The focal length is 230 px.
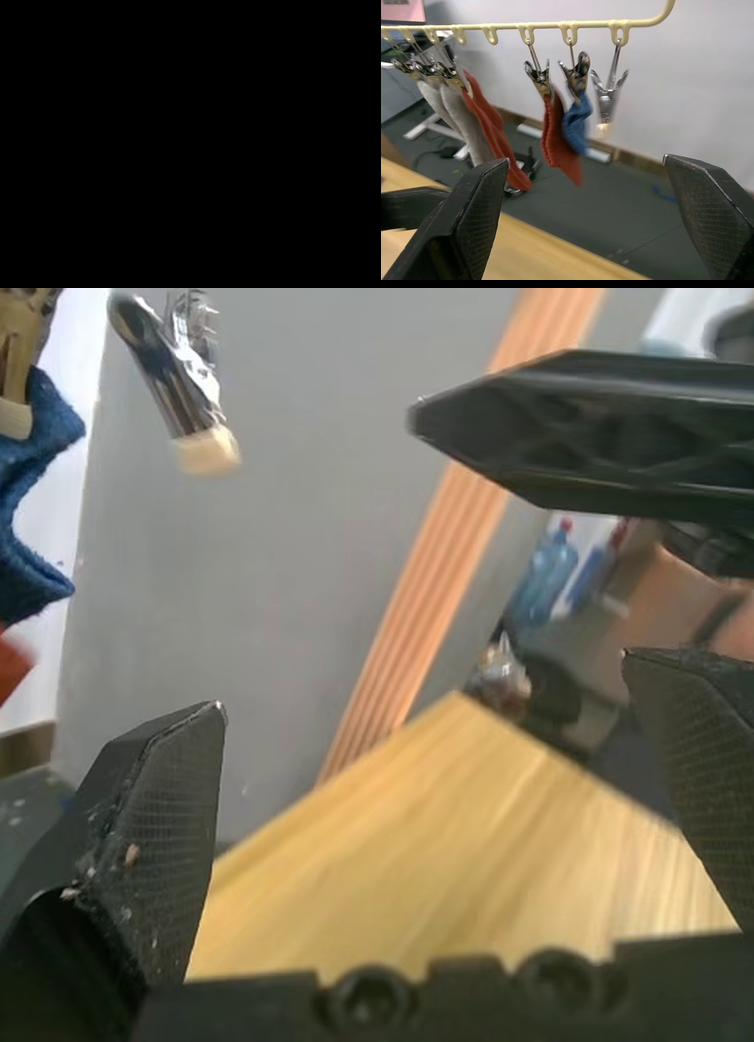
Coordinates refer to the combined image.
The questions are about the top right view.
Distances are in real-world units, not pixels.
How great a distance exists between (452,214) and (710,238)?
0.260 feet

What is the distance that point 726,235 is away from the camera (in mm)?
64

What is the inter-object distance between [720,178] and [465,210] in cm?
7.9

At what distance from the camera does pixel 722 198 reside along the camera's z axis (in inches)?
2.58

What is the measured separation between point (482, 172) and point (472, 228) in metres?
0.021

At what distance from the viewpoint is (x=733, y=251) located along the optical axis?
0.062 metres

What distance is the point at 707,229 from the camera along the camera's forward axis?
0.073m

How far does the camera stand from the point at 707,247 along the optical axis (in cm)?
7.3

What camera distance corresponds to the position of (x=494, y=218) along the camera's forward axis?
83mm

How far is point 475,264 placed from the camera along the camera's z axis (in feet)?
0.223

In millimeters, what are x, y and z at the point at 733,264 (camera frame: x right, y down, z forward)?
(47, 35, 63)

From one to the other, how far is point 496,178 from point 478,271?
0.031 metres

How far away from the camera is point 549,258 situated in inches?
14.00

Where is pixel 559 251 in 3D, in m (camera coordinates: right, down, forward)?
(-0.010, 0.184, 0.365)
